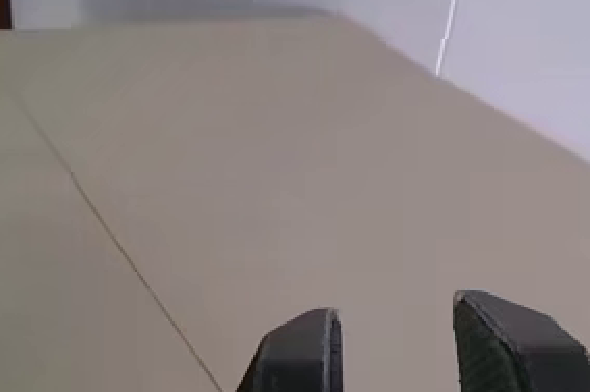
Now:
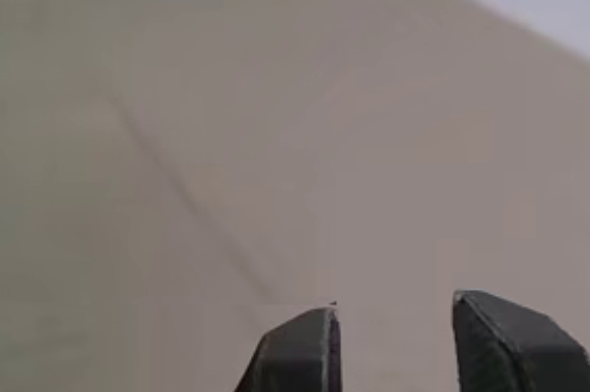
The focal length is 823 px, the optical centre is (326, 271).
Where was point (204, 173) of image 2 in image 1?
[160, 249]
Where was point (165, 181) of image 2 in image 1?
[120, 258]
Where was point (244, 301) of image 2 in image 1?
[198, 387]
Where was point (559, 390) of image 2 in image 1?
on the gripper
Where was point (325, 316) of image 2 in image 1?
on the gripper
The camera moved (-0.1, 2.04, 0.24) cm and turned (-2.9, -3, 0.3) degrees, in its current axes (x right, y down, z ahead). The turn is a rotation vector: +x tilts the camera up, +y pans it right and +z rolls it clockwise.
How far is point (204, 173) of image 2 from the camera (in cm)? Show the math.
Same point in image 1: (160, 249)
Lens distortion: small
Without the rotation = (160, 249) rotated by (2.9, 3, -0.3) degrees = (204, 208)
Parallax in y = 208 - 173 = 35 px
Pixels from centre = 208 - 271 = -63 px
Depth = (focal length * move down - pixels from centre * move ahead) / parallax = (823 * 2.04 - (-63) * 0.24) / 35 = (1678.92 - (-15.12)) / 35 = 1694.04 / 35 = 48.4 cm
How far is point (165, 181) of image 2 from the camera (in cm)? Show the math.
Same point in image 1: (120, 258)
Lens distortion: small
Without the rotation = (120, 258) rotated by (2.9, 3, -0.3) degrees = (165, 218)
Parallax in y = 218 - 181 = 37 px
Pixels from centre = 218 - 271 = -53 px
Depth = (focal length * move down - pixels from centre * move ahead) / parallax = (823 * 2.04 - (-53) * 0.24) / 37 = (1678.92 - (-12.72)) / 37 = 1691.64 / 37 = 45.7 cm
